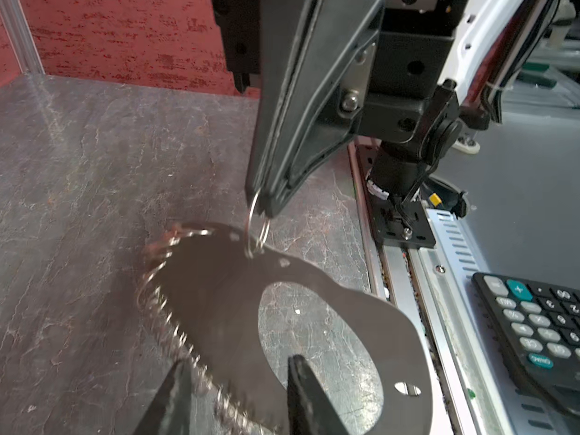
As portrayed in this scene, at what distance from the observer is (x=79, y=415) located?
0.235m

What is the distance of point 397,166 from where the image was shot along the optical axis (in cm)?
42.2

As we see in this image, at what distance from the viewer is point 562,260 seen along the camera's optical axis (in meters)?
0.436

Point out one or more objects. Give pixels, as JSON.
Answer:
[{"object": "small split ring", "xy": [253, 233]}, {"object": "metal plate", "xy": [221, 304]}]

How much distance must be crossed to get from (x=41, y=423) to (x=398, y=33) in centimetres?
33.5

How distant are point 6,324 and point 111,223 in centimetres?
13.9

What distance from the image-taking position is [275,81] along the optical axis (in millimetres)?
106

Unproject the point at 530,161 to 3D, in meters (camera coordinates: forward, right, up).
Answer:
(0.590, 0.391, 0.091)

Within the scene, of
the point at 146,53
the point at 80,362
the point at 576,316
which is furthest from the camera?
the point at 146,53

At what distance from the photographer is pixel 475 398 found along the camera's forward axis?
11.95 inches

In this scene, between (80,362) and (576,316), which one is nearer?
(80,362)

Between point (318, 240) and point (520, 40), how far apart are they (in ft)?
1.781

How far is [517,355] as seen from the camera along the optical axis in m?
0.307

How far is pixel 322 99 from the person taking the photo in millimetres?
109

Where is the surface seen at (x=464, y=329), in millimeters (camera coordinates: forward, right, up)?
(346, 164, -100)

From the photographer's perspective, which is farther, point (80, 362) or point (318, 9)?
point (80, 362)

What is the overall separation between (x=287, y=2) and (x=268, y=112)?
0.143ft

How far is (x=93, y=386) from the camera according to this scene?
0.820 feet
